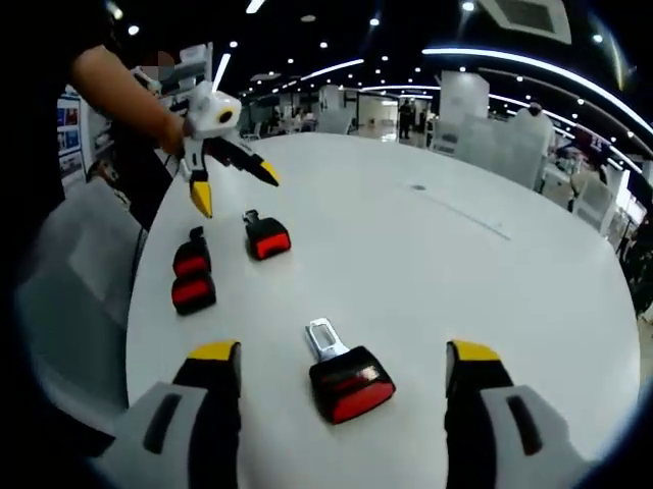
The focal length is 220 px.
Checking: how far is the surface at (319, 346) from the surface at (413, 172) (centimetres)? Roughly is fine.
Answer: 59 cm.
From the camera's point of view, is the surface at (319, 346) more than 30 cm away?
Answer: No.
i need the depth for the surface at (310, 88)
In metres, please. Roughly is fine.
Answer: 5.20 m.
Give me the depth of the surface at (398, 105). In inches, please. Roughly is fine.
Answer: 190 in.
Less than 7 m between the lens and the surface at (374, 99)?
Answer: Yes.
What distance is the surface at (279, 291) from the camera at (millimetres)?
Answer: 224 mm.
